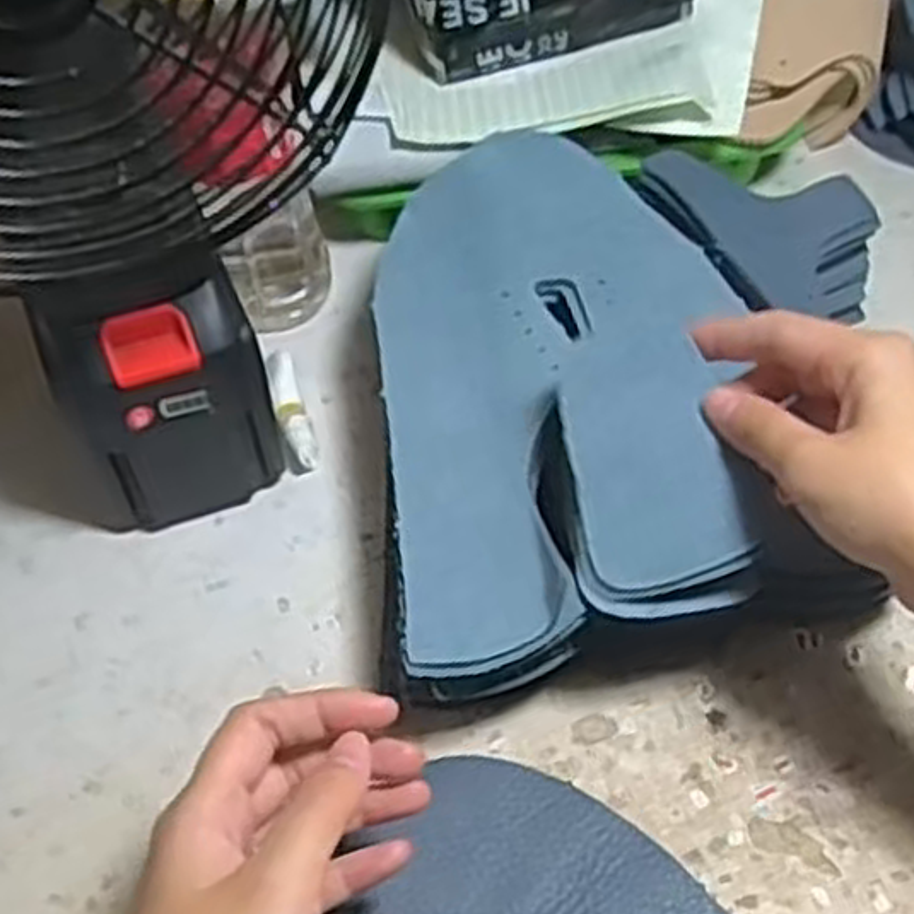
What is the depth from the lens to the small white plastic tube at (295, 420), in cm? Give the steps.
Edge pixels: (273, 351), (308, 475)
Actual size across the view ≈ 5.6 cm
Size in pixels = √((308 - 273)² + (475 - 351)²) = 129 px
Focal length ≈ 1210 px
Distance from the camera = focal length · actual size / size in pixels = 1210 · 5.6 / 129 = 52.5 cm
